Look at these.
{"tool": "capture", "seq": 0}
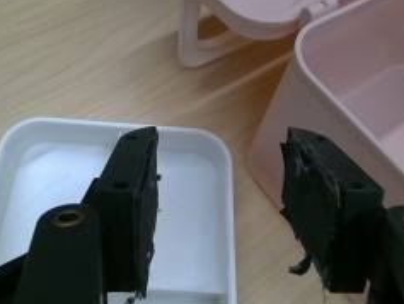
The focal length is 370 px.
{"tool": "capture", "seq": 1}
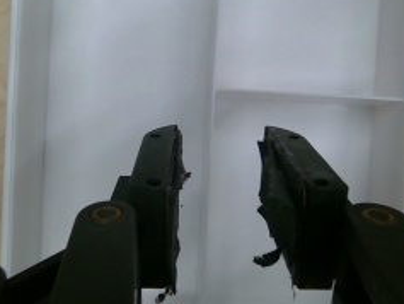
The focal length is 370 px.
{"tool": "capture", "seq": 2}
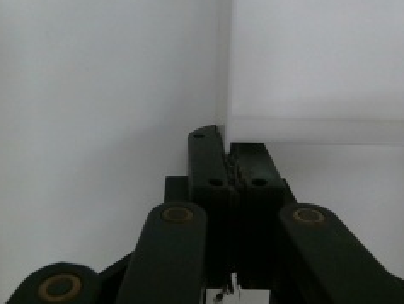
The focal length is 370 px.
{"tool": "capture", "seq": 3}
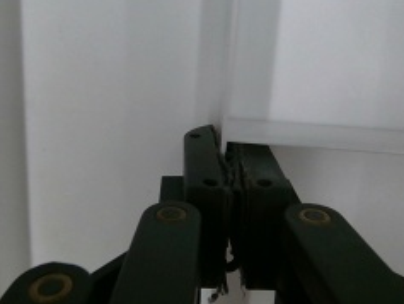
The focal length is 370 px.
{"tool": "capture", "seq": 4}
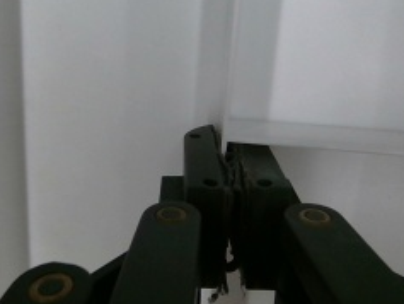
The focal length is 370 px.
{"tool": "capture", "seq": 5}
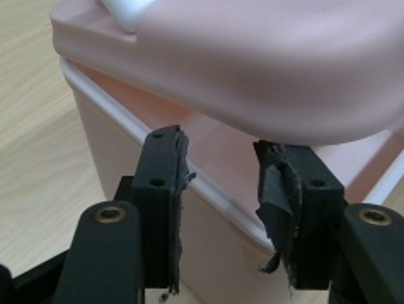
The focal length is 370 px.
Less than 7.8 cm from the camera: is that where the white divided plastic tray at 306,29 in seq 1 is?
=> No.
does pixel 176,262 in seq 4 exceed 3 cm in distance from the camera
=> Yes.
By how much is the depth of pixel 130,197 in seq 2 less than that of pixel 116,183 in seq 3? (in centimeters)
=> 5.9
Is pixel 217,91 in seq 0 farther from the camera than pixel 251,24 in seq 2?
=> Yes.
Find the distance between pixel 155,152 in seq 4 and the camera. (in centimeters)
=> 17.1
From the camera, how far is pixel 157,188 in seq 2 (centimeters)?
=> 11.7
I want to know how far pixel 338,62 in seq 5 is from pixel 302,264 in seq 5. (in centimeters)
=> 5.4
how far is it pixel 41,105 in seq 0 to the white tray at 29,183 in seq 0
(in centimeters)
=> 6.7
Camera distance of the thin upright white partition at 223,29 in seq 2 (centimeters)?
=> 9.5
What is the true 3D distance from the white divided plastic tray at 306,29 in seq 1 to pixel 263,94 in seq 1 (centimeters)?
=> 3.5
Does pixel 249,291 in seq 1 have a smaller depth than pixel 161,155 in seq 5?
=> No.
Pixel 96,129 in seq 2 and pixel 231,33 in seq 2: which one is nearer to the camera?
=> pixel 231,33 in seq 2
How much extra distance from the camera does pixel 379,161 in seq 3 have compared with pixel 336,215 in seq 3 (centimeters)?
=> 9.2
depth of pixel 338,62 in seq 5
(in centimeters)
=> 9.9
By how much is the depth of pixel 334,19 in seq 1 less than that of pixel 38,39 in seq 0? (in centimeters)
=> 15.3
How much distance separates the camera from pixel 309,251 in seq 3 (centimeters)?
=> 6.4
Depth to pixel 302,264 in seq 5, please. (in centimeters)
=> 7.8
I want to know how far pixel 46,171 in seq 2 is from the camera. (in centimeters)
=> 13.1
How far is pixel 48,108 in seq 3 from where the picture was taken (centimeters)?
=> 17.0
